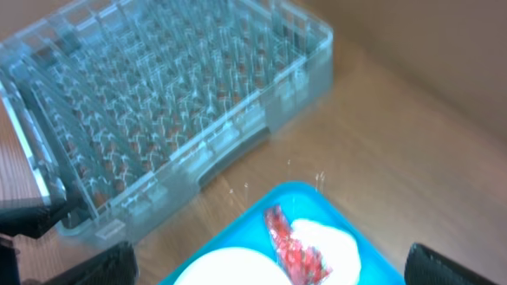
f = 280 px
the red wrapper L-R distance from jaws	1.6 inches right
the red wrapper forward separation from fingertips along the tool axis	8.5 inches
